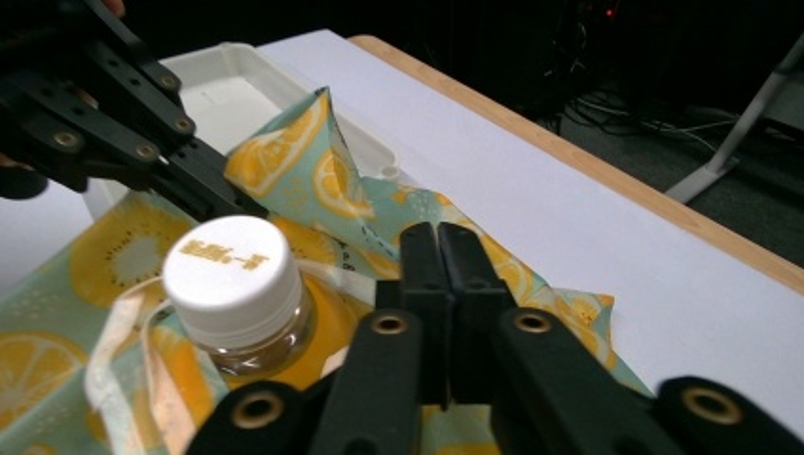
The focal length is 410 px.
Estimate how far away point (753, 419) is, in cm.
4.9
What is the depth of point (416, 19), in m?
1.426
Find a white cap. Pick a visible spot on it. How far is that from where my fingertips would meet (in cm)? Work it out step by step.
Where the fingertips would meet: pixel (433, 251), depth ≈ 11.2 cm
White cap: pixel (232, 270), depth ≈ 9.6 cm
Ahead = object depth − fingertip depth = 9.6 − 11.2 = -1.6 cm
Right of the fingertips ≈ -4.8 cm
Down from the fingertips ≈ 0.3 cm
Straight-line distance = √(ahead² + right² + down²) = √((-1.6)² + (-4.8)² + 0.3²) = 5.1 cm
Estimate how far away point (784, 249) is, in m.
1.245
